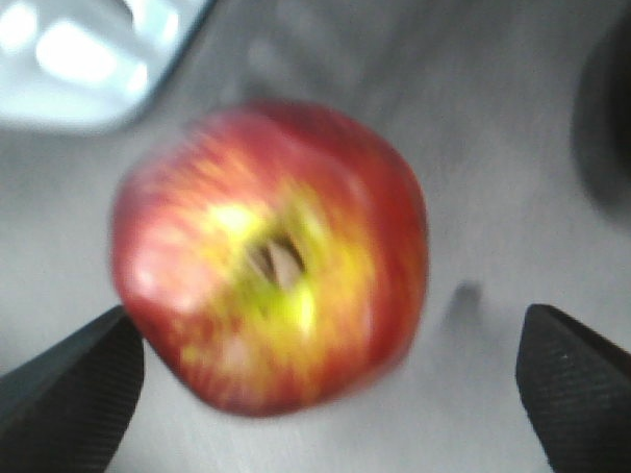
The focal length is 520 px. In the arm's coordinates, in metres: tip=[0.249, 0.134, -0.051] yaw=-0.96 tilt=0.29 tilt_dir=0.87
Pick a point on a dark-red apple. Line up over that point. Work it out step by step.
Dark-red apple: pixel (271, 256)
Spot straight below the gripper: (330, 345)
Offset right in the image ≈ -0.010 m
Offset up in the image ≈ 0.024 m
Image right, in the arm's axes = (cos(yaw), sin(yaw)) = (cos(-0.96), sin(-0.96)) = (0.574, -0.819)
Image up, in the arm's axes = (-sin(yaw), cos(yaw)) = (0.819, 0.574)
Move = offset right * image right + offset up * image up = -0.010 * (0.574, -0.819) + 0.024 * (0.819, 0.574) = (0.014, 0.022) m
Target = tip + move = (0.249, 0.134) + (0.014, 0.022) = (0.263, 0.156) m
Distance to move = sqrt(0.014^2 + 0.022^2) = 0.026 m
Lined up already (within 0.02 m)? 0.026 >= 0.02, so no
